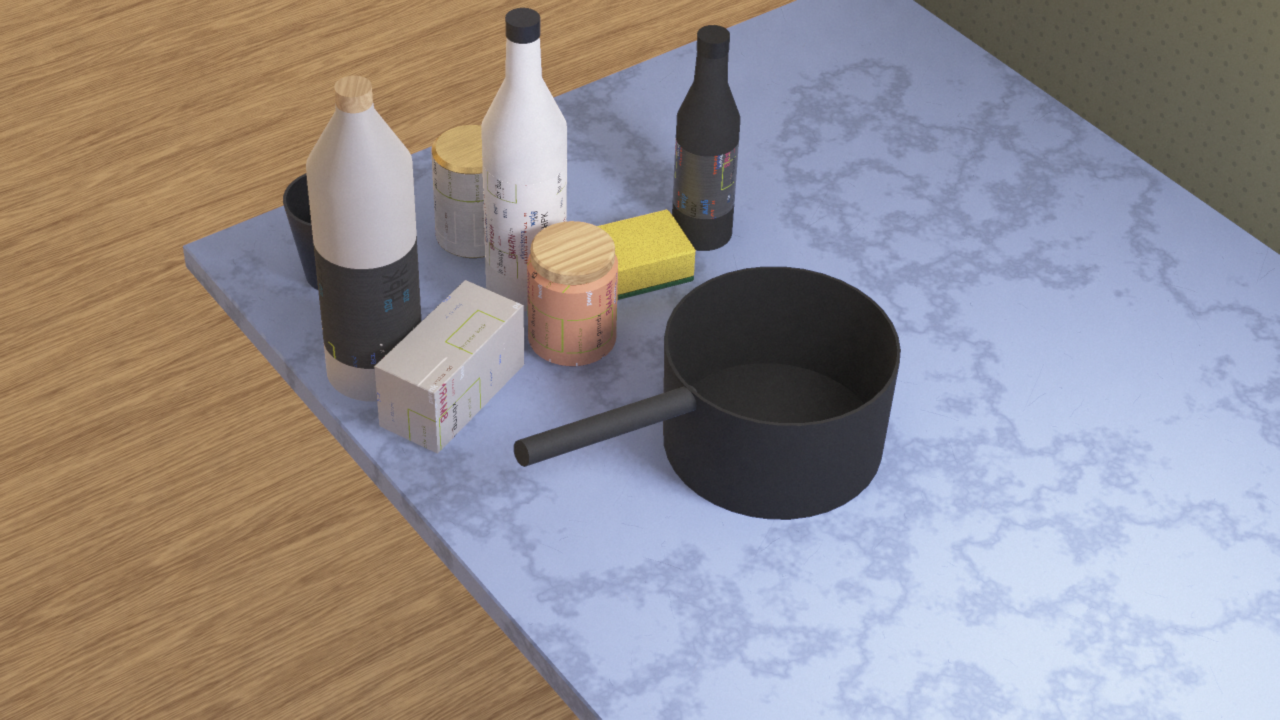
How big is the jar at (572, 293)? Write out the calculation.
Physical span ~ 13.0 cm
Opposite edges: (572, 221), (572, 365)
Span in pixels = 365 - 221 = 144 px
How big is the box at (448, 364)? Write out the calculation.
Physical span ~ 15.8 cm
Opposite edges: (386, 429), (511, 301)
Span in pixels = sqrt((511 - 386)**2 + (429 - 301)**2) = 179 px
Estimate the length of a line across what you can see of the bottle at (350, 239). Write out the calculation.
Physical span ~ 8.5 cm
Opposite edges: (314, 243), (416, 233)
Span in pixels = sqrt((416 - 314)**2 + (243 - 233)**2) = 102 px
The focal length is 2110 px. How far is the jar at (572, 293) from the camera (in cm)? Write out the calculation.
Depth = focal length * physical span / span in pixels = 2110 * 13.0 / 144 = 190.5 cm
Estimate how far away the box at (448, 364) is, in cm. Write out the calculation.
Depth = focal length * physical span / span in pixels = 2110 * 15.8 / 179 = 186.2 cm
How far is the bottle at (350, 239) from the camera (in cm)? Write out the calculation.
Depth = focal length * physical span / span in pixels = 2110 * 8.5 / 102 = 175.8 cm
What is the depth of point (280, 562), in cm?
288.4
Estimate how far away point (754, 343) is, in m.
1.912
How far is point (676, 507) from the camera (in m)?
1.799
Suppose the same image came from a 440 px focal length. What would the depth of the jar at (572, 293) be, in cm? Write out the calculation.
Depth = focal length * physical span / span in pixels = 440 * 13.0 / 144 = 39.7 cm
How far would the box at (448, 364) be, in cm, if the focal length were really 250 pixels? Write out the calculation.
Depth = focal length * physical span / span in pixels = 250 * 15.8 / 179 = 22.1 cm
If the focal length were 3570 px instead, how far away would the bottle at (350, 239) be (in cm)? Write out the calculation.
Depth = focal length * physical span / span in pixels = 3570 * 8.5 / 102 = 297.5 cm
